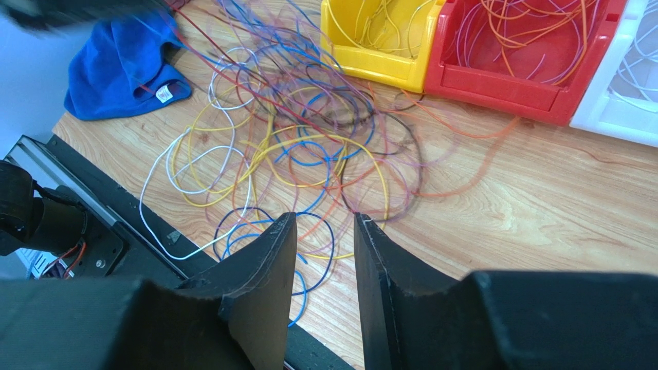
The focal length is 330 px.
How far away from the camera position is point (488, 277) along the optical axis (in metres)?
0.034

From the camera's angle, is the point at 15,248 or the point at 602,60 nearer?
the point at 602,60

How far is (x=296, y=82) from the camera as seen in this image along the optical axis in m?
0.417

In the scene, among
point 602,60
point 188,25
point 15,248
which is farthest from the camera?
point 188,25

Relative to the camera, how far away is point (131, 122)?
0.513 metres

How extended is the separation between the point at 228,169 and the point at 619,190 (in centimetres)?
38.0

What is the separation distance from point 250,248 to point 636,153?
0.316 meters

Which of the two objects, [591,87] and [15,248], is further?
[15,248]

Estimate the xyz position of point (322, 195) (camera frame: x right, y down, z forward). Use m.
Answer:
(-0.003, 0.012, 0.347)

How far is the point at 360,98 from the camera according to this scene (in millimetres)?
368

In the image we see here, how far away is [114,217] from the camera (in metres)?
0.450

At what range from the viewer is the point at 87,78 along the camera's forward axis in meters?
0.565

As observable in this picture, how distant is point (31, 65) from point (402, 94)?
25.62 inches

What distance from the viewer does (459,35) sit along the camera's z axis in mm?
307

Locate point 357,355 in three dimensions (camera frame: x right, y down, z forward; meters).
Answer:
(0.027, 0.146, 0.279)

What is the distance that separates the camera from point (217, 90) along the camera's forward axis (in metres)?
0.467

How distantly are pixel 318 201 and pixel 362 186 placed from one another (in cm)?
4.8

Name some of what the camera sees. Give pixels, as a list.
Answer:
- cables (309, 146)
